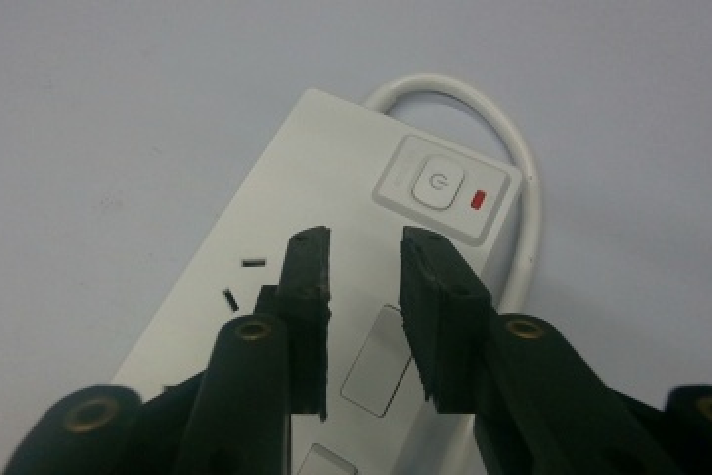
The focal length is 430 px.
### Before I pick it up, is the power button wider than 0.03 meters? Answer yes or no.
no

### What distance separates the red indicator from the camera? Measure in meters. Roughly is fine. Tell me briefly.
Roughly 0.14 meters from the viewpoint.

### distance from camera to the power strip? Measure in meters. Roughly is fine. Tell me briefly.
About 0.15 meters.

